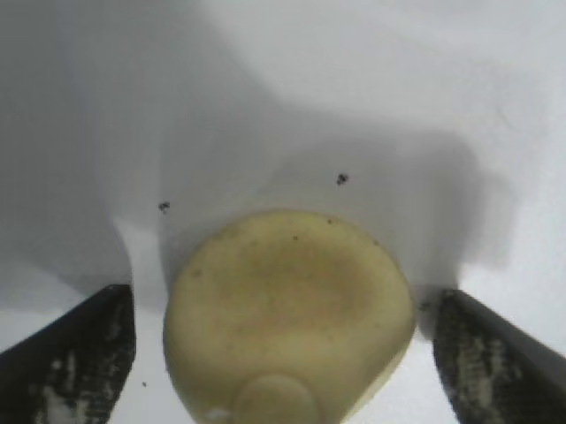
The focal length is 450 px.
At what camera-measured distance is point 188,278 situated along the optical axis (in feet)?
0.35

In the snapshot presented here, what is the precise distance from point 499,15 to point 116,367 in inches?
4.73

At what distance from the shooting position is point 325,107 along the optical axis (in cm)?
10.9

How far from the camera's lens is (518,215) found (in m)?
0.12

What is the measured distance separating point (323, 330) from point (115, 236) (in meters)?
0.06

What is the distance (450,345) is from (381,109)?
6.0cm

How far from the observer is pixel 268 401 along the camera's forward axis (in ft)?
0.29

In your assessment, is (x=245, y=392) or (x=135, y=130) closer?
(x=245, y=392)

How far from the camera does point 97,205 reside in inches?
4.62

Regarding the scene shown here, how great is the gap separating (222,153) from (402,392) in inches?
3.37

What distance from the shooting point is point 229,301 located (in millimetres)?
99

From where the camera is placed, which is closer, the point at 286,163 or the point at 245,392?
the point at 245,392

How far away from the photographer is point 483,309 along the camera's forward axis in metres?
0.11

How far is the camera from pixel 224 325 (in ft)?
0.32

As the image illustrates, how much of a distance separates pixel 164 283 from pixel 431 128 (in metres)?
0.08

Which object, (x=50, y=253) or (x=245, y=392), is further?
(x=50, y=253)

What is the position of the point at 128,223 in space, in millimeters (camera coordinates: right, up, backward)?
(-41, -6, -119)

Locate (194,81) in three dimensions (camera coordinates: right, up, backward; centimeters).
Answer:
(-2.2, 2.9, -10.8)

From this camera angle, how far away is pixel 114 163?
0.375 ft

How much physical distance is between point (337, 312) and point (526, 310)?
6.0 cm

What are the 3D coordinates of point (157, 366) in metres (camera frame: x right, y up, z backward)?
(-0.037, -0.047, -0.131)
